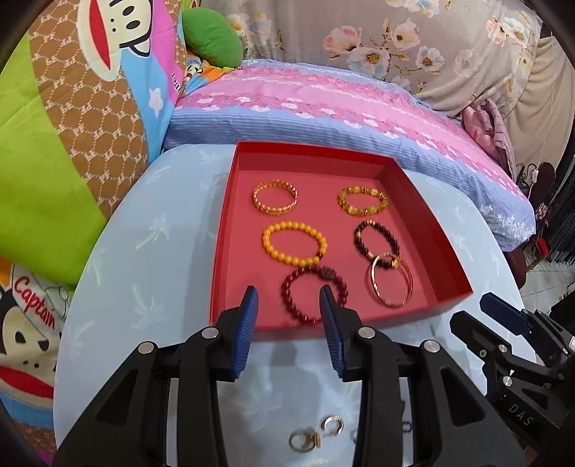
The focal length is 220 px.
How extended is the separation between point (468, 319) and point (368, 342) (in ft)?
0.318

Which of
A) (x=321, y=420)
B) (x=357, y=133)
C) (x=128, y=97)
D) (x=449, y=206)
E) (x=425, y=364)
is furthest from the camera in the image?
(x=357, y=133)

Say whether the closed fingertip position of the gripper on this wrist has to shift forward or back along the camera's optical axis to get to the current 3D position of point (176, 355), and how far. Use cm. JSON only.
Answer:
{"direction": "back", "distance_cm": 6.3}

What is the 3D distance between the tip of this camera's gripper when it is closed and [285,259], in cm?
8.8

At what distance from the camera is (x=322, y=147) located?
293mm

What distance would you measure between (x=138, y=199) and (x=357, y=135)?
0.400 meters

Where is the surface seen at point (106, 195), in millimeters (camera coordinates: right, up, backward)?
(-243, 50, -219)

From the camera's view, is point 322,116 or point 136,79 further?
point 322,116

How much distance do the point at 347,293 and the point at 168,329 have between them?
16.9 centimetres

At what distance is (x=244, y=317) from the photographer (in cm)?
9.0

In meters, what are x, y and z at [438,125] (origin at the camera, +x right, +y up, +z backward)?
(0.625, 0.446, -0.678)

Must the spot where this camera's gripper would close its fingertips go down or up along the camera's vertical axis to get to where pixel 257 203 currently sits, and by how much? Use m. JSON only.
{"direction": "up", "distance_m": 0.070}

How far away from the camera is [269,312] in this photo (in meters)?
0.184

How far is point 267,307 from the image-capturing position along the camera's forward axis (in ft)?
0.616

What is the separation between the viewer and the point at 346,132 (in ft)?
1.288

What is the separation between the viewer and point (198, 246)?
0.221 metres

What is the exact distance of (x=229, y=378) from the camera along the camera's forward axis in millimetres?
63

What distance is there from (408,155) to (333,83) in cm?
52.3

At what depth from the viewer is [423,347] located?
6.2 cm

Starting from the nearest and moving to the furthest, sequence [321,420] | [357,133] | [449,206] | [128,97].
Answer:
[321,420]
[128,97]
[449,206]
[357,133]

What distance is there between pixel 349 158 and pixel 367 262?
162 millimetres

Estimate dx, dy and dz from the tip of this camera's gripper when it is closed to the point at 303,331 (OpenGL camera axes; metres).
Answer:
(0.012, -0.035, -0.016)

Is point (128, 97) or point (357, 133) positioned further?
point (357, 133)

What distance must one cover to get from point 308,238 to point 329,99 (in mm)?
480

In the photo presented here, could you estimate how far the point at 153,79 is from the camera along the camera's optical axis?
272mm

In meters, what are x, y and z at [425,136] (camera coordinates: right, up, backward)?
(0.399, 0.281, -0.502)

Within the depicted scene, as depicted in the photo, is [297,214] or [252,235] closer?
[252,235]
